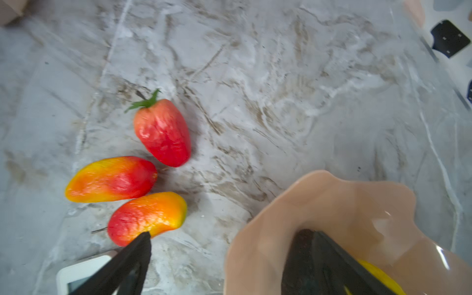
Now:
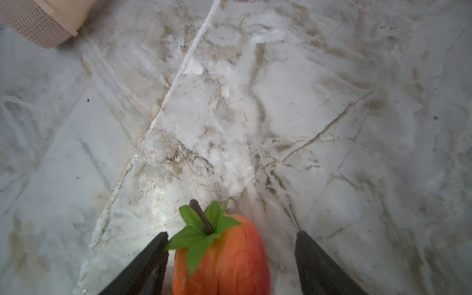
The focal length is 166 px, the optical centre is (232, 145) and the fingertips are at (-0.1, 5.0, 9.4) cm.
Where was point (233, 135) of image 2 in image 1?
[159, 70]
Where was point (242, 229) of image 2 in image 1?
[167, 101]
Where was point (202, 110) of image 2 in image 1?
[137, 59]
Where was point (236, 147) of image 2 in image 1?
[162, 77]
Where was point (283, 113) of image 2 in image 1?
[187, 54]
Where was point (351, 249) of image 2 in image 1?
[231, 115]
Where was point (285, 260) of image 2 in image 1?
[199, 129]
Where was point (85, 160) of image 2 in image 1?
[56, 103]
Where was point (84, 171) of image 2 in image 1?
[58, 110]
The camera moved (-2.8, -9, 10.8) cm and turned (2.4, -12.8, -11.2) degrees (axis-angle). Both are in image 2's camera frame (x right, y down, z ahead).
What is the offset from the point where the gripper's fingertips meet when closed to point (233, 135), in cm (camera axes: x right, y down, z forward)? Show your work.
In image 1: (159, 70)
Lens distortion: small, but non-square pixels can throw off triangulation
Estimated depth ~ 13.6 cm
Right of the camera = (x - centre x) * depth / focal length = (233 - 232) * 13.6 / 166 = 0.1 cm
Down from the camera = (y - centre y) * depth / focal length = (135 - 145) * 13.6 / 166 = -0.8 cm
From the fingertips = (right, down, depth) - fingertips = (0.1, -0.8, 13.6) - (-0.1, 5.0, 9.4) = (0.2, -5.8, 4.2) cm
Would closing now pinch that exact spot? no
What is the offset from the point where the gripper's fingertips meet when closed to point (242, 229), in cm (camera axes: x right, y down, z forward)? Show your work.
In image 1: (167, 101)
Lens distortion: small
Without the rotation = (167, 101) rotated by (-2.4, 12.8, 11.2) degrees = (215, 103)
Parallax in y = 103 - 229 = -126 px
Pixels from centre = 103 - 145 = -42 px
Depth = (focal length * move down - pixels from centre * move ahead) / parallax = (166 * (-9) - (-42) * 10.8) / (-126) = (-1494 - (-453.6)) / (-126) = -1040.4 / (-126) = 8.3 cm
Right of the camera ~ 0.5 cm
Down from the camera ~ 4.0 cm
From the fingertips = (right, down, depth) - fingertips = (0.5, 4.0, 8.3) - (-0.1, 5.0, 9.4) = (0.6, -1.0, -1.1) cm
Would closing now pinch that exact spot? maybe
